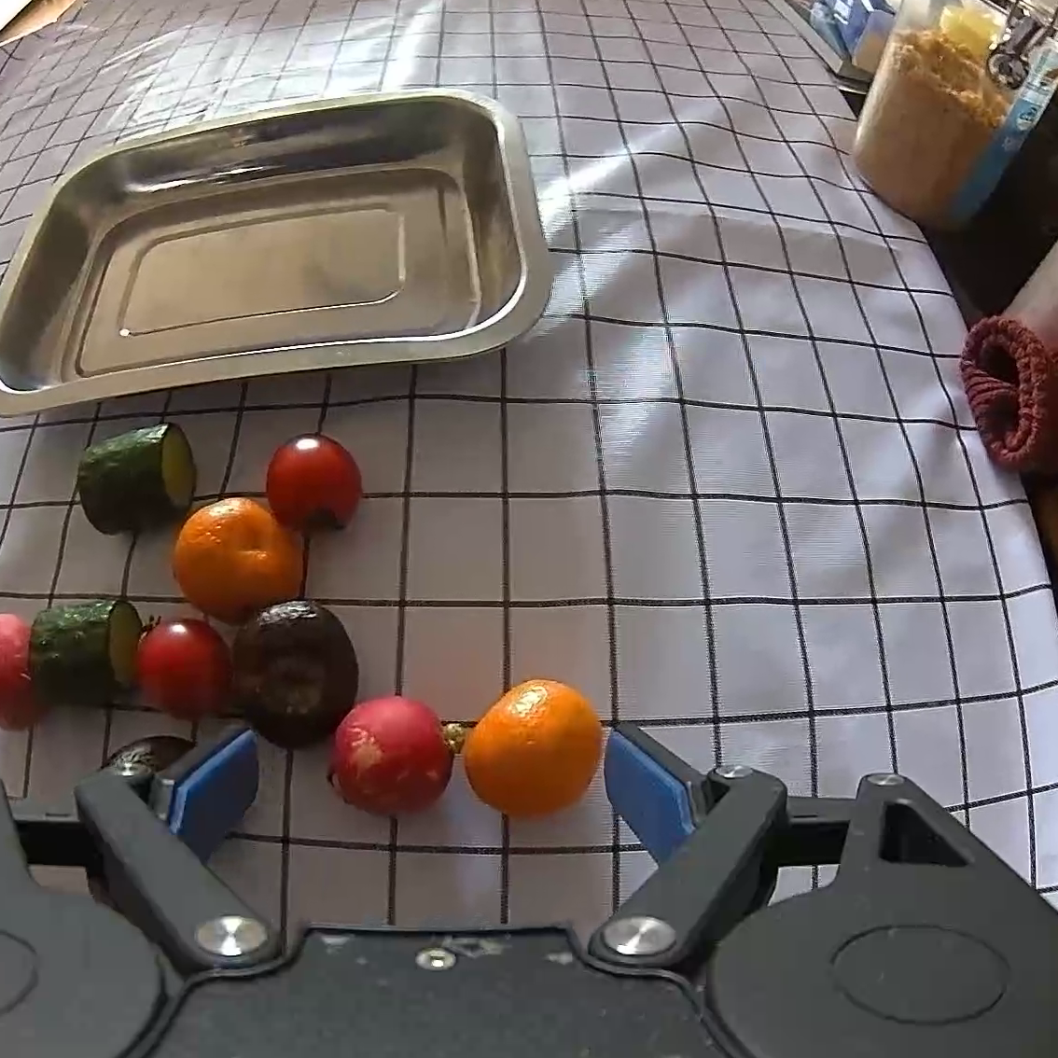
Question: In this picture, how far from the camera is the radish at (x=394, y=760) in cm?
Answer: 18.9

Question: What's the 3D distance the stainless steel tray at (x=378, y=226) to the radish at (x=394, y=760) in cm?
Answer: 24.9

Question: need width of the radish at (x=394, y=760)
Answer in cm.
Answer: 3.4

